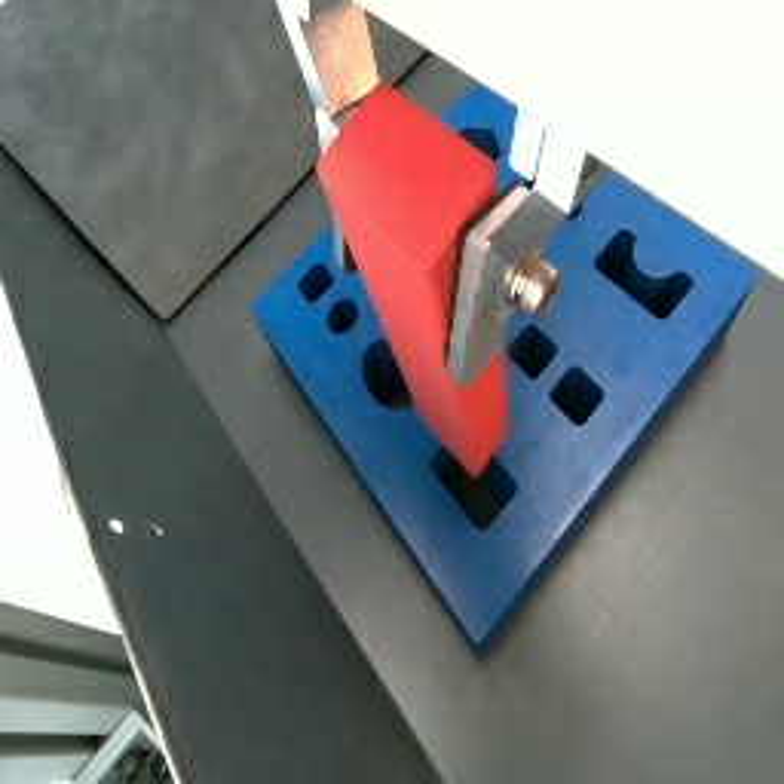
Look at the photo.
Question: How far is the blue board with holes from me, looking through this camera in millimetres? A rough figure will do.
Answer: 301 mm, roughly.

